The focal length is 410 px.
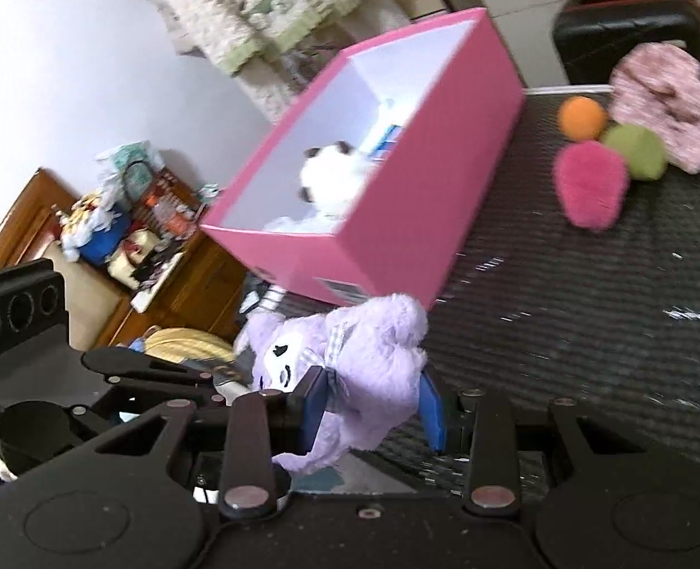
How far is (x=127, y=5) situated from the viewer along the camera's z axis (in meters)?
1.127

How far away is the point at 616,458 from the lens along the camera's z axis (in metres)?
0.058

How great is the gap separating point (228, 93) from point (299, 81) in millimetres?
294

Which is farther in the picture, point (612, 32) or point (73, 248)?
point (73, 248)

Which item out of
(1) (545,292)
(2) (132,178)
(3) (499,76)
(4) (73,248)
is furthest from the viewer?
(2) (132,178)

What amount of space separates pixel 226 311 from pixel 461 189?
1.104 meters

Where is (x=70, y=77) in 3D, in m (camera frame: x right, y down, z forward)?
(-1.001, -0.729, 1.096)

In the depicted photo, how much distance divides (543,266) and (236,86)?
159.6cm

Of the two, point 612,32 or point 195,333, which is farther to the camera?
point 195,333

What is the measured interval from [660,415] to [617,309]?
7.4cm

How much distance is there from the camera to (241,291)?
129.7 centimetres

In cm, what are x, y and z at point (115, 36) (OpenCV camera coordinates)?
(-87.2, -90.5, 114.8)

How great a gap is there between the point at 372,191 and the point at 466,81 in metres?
0.146

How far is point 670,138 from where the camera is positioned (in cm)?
21.7

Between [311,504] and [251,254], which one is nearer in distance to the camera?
[311,504]

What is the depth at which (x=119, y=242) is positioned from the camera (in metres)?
1.196

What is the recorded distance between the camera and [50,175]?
1.151m

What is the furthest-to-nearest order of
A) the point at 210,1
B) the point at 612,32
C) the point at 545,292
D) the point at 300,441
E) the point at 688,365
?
1. the point at 210,1
2. the point at 612,32
3. the point at 545,292
4. the point at 688,365
5. the point at 300,441

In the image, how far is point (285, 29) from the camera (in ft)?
2.987

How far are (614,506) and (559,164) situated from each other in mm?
272

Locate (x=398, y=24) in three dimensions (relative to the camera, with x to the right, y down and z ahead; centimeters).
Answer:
(14.5, -82.8, 113.8)

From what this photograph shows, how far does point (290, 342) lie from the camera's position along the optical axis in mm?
171

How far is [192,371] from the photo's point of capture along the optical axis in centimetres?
23.4
